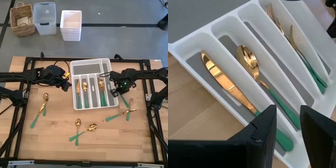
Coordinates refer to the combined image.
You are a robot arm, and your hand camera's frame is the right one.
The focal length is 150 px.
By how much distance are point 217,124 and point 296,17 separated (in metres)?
0.291

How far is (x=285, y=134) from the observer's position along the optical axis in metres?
0.273

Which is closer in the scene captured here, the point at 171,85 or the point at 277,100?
the point at 171,85

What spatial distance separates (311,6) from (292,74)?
0.267m

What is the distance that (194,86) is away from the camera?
9.44 inches

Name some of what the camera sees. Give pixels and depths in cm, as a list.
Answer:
- spoon [258,76]: 27.5 cm
- tray [179,44]: 20.9 cm
- knife [228,88]: 24.1 cm

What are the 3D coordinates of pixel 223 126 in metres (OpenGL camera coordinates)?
(-0.043, -0.066, -0.239)

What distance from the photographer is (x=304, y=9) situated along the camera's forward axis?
0.335m

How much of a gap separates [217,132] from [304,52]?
25.2 centimetres

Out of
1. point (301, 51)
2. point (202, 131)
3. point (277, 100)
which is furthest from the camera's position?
point (301, 51)

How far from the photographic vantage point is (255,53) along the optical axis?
10.86 inches

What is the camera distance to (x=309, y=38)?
355mm

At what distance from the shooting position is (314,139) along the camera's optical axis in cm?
7.1

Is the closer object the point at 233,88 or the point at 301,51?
the point at 233,88

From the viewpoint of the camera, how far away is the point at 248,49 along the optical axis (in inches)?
10.31

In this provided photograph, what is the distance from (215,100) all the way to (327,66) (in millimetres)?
284

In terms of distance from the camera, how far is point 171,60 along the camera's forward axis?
23.6cm

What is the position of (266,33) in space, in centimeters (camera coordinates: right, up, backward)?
(2.9, 9.9, -29.3)
